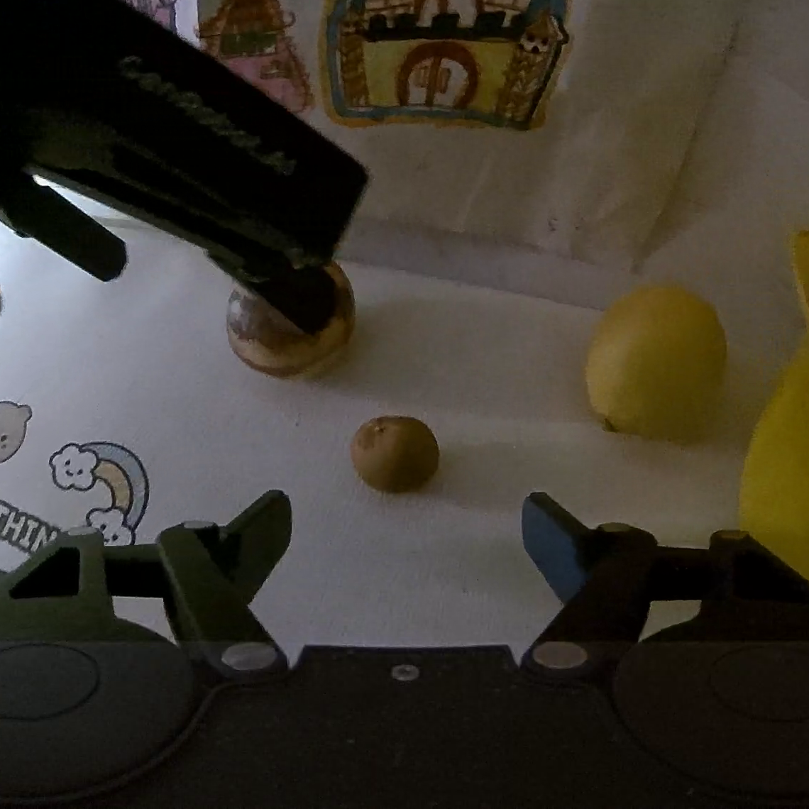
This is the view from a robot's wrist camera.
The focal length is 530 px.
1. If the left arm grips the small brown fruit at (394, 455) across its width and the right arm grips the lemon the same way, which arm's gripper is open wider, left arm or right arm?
right arm
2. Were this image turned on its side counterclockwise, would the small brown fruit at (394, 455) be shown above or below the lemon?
below
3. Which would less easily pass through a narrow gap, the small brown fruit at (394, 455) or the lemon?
the lemon
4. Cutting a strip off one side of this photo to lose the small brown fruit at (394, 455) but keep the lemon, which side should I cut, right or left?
left
